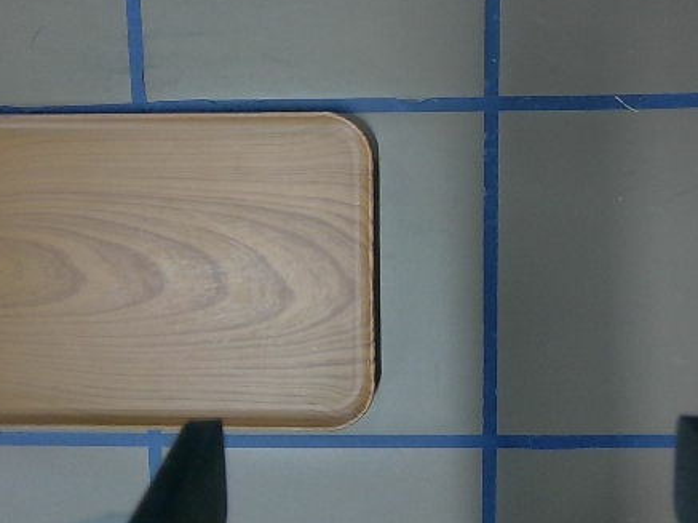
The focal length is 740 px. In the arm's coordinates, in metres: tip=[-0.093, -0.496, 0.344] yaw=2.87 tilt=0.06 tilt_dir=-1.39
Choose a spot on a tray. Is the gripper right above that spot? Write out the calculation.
Tray: pixel (147, 271)
Where the gripper would land: (424, 223)
Gap right in the picture ≈ -0.197 m
Gap up in the picture ≈ -0.030 m
Picture right, in the arm's axes = (cos(yaw), sin(yaw)) = (cos(2.87), sin(2.87)) = (-0.963, 0.268)
Picture up, in the arm's axes = (-sin(yaw), cos(yaw)) = (-0.268, -0.963)
Move = gap right × picture right + gap up × picture up = -0.197 × (-0.963, 0.268) + (-0.030) × (-0.268, -0.963) = (0.198, -0.024) m
Target = tip + move = (-0.093, -0.496) + (0.198, -0.024) = (0.105, -0.520) m
Distance to move = √(0.198² + (-0.024)²) = 0.199 m
Lined up (within 0.02 m)? 0.199 ≥ 0.02, so no
